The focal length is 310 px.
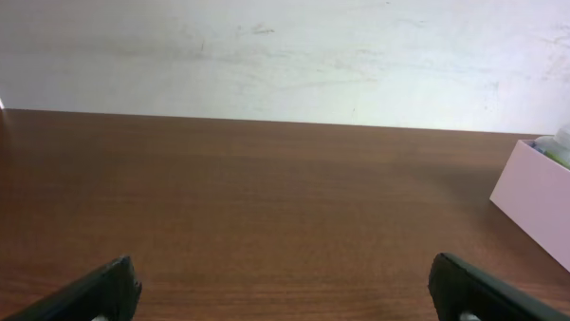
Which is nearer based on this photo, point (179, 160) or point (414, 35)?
point (179, 160)

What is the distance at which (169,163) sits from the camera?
1.547ft

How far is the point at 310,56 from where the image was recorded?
56.6cm

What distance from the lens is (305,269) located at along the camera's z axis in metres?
0.31

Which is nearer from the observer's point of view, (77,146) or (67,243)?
(67,243)

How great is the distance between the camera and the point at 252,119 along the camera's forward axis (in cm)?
63.2

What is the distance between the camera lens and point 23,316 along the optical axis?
0.06 meters

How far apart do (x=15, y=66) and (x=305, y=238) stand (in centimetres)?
64.2

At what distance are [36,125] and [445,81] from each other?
0.77m

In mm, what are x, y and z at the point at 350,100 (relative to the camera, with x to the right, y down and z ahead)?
(129, -119, 608)

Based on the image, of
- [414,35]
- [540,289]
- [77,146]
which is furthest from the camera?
[414,35]

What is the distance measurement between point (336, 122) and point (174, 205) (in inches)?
14.63

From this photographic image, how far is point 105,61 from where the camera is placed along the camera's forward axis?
1.886 feet

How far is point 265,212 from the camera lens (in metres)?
0.38

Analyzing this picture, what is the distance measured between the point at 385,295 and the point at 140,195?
315 millimetres

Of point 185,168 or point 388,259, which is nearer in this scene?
point 388,259

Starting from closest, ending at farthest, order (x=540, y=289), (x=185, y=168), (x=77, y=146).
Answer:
(x=540, y=289), (x=185, y=168), (x=77, y=146)

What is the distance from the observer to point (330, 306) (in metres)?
0.28

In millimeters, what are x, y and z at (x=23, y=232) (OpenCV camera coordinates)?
(-287, 78, 335)

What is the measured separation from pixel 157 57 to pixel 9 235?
1.205ft

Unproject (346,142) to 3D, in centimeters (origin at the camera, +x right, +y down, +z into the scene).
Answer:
(11.2, -3.2, 56.2)

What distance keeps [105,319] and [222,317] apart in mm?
202

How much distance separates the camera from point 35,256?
1.005 ft
